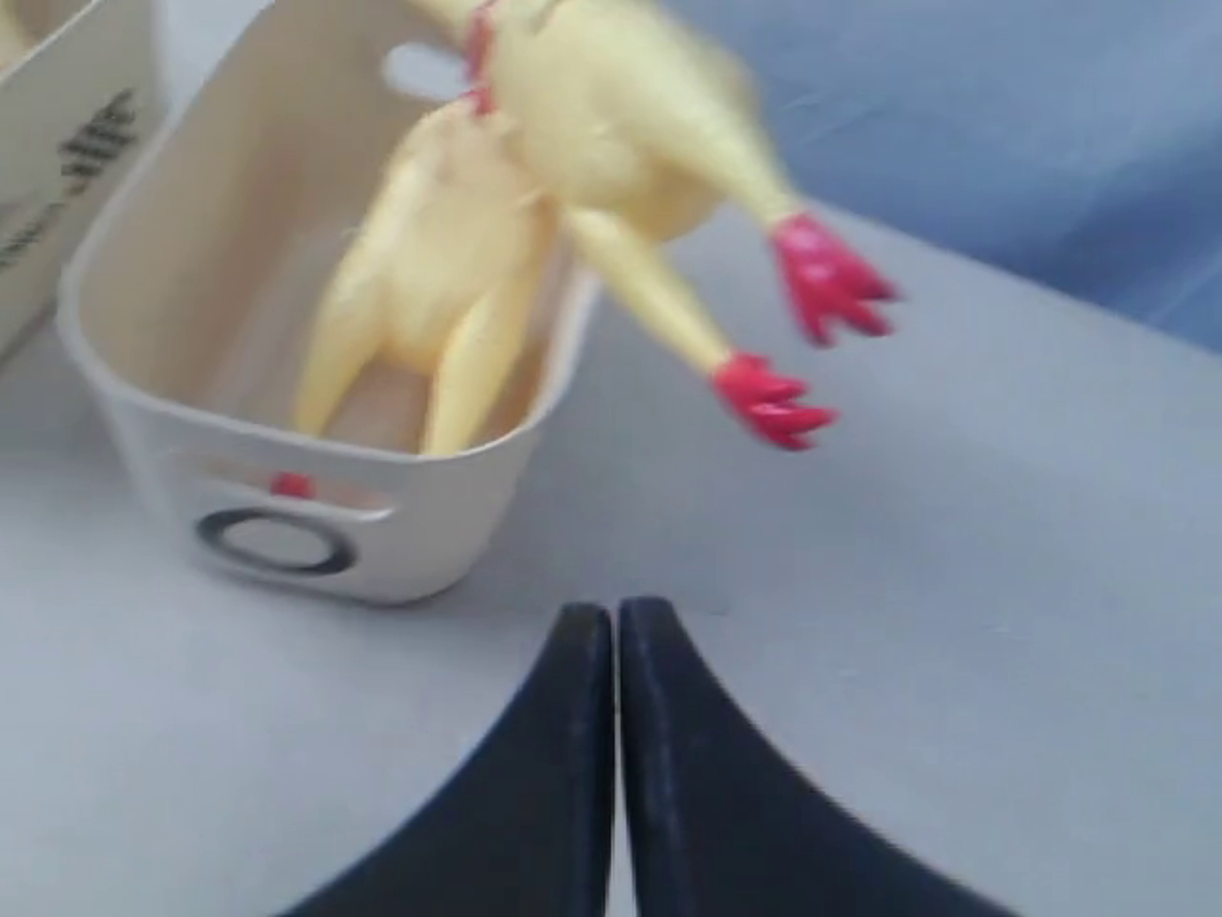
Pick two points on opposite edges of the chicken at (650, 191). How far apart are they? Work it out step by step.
True size ≈ 8.6 cm
Edges: (574, 245), (756, 119)
Size in pixels = √((756 - 574)² + (245 - 119)²) = 221 px
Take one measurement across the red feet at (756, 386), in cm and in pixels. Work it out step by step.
True size ≈ 3.7 cm
Edges: (729, 361), (808, 435)
Size in pixels = √((808 - 729)² + (435 - 361)²) = 108 px
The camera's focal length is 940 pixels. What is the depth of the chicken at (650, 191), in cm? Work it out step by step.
Distance from the camera = focal length · true size / size in pixels = 940 · 8.6 / 221 = 36.6 cm
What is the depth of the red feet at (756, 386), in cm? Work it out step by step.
Distance from the camera = focal length · true size / size in pixels = 940 · 3.7 / 108 = 32.2 cm
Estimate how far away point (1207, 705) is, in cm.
52.2
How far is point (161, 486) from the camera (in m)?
0.374
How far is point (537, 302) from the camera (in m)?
0.481
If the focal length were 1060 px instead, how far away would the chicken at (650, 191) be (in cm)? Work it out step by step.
Distance from the camera = focal length · true size / size in pixels = 1060 · 8.6 / 221 = 41.2 cm
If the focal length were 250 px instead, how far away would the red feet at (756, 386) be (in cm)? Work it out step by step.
Distance from the camera = focal length · true size / size in pixels = 250 · 3.7 / 108 = 8.6 cm
